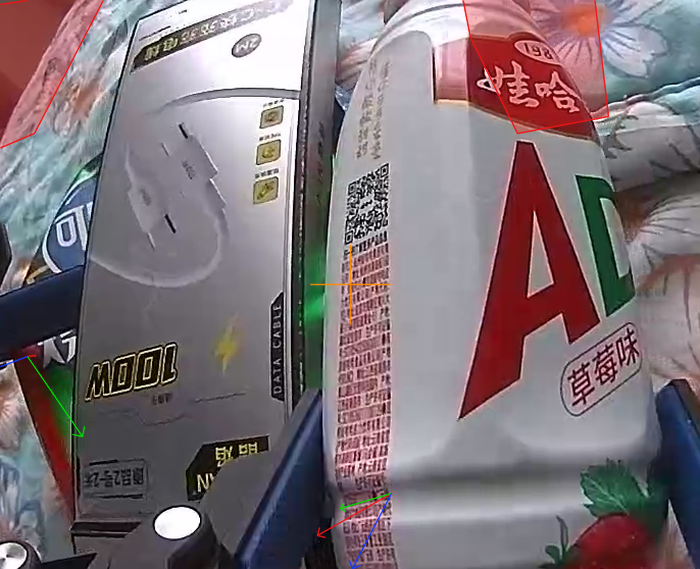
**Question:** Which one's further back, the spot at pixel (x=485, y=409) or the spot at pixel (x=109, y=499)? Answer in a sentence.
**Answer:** The spot at pixel (x=109, y=499) is the farther one.

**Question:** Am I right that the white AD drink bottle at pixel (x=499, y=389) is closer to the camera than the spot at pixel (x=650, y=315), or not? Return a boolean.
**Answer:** true

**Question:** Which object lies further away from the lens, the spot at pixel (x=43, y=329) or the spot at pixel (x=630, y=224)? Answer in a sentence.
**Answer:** It would be the spot at pixel (x=43, y=329).

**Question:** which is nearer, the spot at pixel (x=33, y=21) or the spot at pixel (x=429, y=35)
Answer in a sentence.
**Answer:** That would be the spot at pixel (x=429, y=35).

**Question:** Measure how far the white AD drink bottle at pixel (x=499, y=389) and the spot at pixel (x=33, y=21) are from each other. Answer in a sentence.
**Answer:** The distance is about 151.4 centimetres.

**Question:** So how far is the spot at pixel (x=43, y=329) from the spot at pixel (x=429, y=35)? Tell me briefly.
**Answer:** Estimated: 15.2 centimetres.

